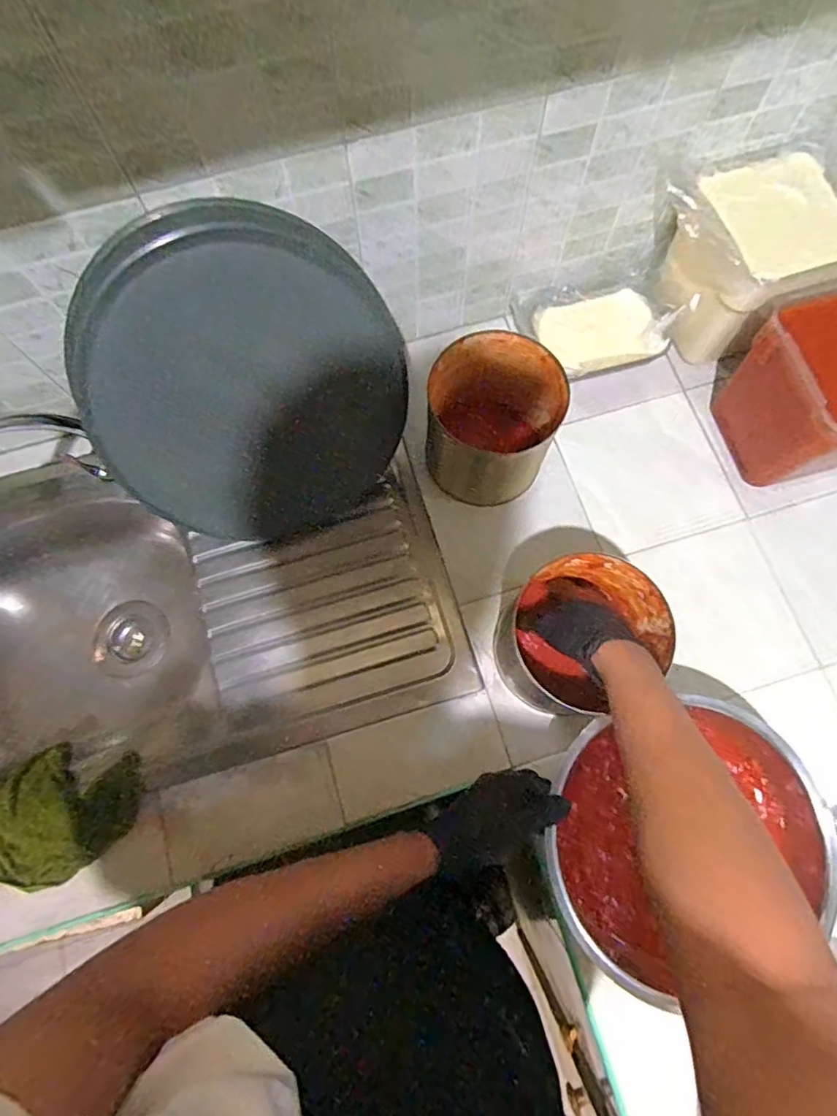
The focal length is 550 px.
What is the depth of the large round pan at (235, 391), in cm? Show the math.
Endpoints: (229, 197), (229, 541)
Real span ≈ 40.0 cm
Span in the image = 541 - 197 = 344 px
Depth = focal length · real span / span in the image = 550 · 40.0 / 344 = 64.0 cm
